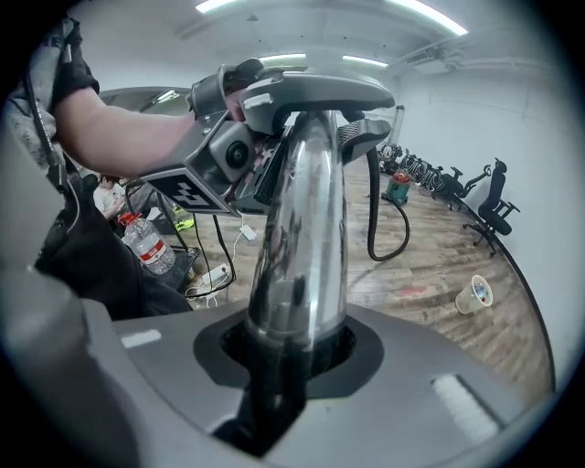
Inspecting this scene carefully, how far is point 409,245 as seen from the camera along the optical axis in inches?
46.58

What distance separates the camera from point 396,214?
5.185 feet

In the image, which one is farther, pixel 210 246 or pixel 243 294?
pixel 210 246

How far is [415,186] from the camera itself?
2.312 m

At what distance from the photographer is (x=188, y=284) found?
958 mm

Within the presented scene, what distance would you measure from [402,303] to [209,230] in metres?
1.972

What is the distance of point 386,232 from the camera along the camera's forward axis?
1.348 meters

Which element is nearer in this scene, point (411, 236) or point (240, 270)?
point (240, 270)

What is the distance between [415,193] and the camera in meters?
2.050

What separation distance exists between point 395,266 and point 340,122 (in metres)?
5.361

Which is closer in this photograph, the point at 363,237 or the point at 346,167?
the point at 363,237

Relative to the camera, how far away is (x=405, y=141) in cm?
331.5

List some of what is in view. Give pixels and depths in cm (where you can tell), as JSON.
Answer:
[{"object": "black hose", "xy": [373, 219]}, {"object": "chrome tube", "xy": [301, 246]}, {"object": "wooden floor", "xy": [430, 266]}, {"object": "distant vacuum cleaner", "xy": [398, 187], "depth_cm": 158.9}]

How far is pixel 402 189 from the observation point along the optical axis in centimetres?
157.9

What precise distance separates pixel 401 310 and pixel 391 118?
20.149 ft

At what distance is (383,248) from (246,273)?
126.9cm

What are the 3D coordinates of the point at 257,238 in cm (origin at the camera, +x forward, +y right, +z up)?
(136.2, -35.1, -8.6)

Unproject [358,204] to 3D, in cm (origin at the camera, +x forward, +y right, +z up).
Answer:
(177.7, 90.9, 34.6)
